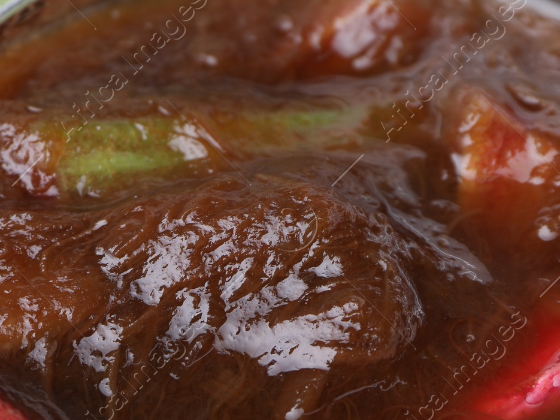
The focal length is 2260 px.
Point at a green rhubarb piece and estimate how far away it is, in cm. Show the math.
Position in the image: (189, 144)
Endpoints: (48, 158), (365, 120)
Span in the image = sqrt((365 - 48)^2 + (158 - 120)^2) = 319 px
Actual span ≈ 3.0 cm
Depth = focal length * actual span / span in the image = 2260 * 3.0 / 319 = 21.3 cm
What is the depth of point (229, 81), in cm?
22.9
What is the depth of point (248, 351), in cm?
19.6
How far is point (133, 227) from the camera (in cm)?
20.2
